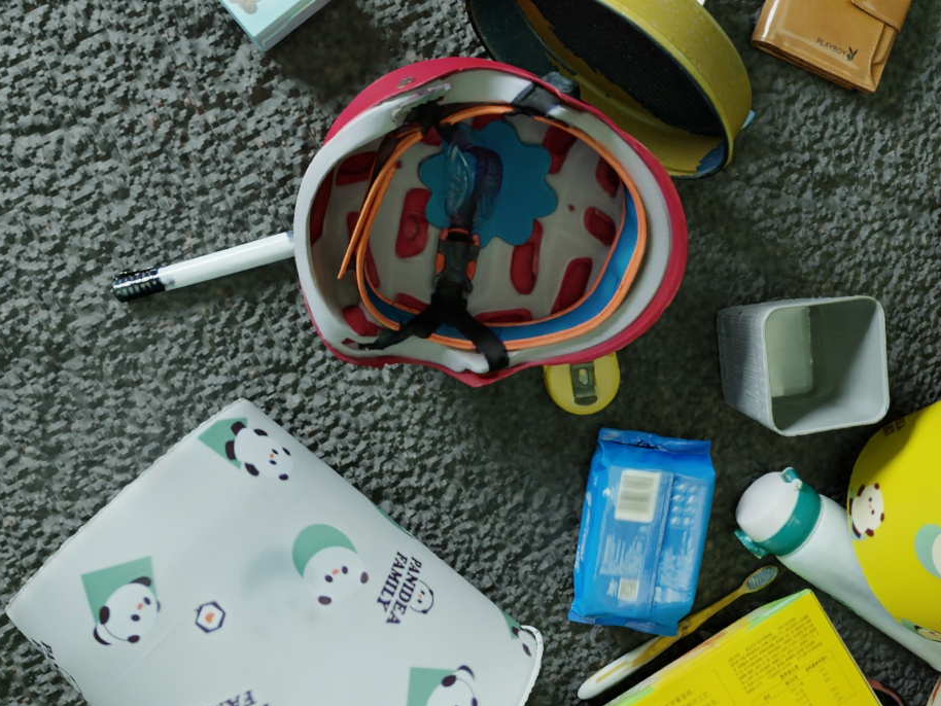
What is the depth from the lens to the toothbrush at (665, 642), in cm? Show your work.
Edges: (577, 696), (778, 568)
Physical span across the view ≈ 19.1 cm
Apparent span = √((778 − 577)² + (696 − 568)²) = 238 px
Focal length ≈ 940 px
Depth = focal length × physical span / apparent span = 940 × 19.1 / 238 = 75.4 cm
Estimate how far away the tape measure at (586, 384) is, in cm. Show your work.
Edges: (547, 391), (620, 377)
Physical span across the view ≈ 5.6 cm
Apparent span = √((620 − 547)² + (391 − 377)²) = 74 px
Depth = focal length × physical span / apparent span = 940 × 5.6 / 74 = 71.1 cm
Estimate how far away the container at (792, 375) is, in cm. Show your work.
Edges: (719, 366), (887, 366)
Physical span across the view ≈ 12.4 cm
Apparent span = 887 − 719 = 168 px
Depth = focal length × physical span / apparent span = 940 × 12.4 / 168 = 69.4 cm
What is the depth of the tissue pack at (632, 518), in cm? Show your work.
Edges: (656, 434), (625, 627)
Physical span across the view ≈ 15.0 cm
Apparent span = √((656 − 625)² + (627 − 434)²) = 195 px
Depth = focal length × physical span / apparent span = 940 × 15.0 / 195 = 72.3 cm
